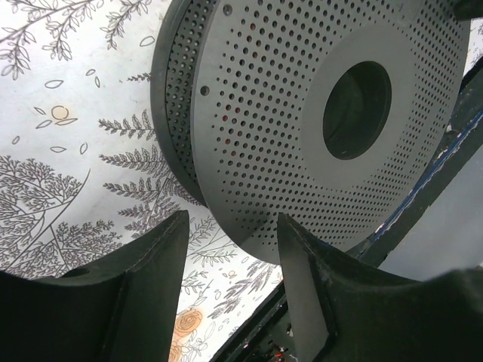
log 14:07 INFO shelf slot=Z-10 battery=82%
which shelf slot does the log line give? the log gives the shelf slot as Z-10.
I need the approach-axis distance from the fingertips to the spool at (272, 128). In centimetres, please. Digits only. 2.7
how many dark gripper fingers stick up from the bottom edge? two fingers
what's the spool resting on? the spool is on a pale surface with a leafy pattern.
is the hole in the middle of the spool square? no, it's round
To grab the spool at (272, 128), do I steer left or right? right
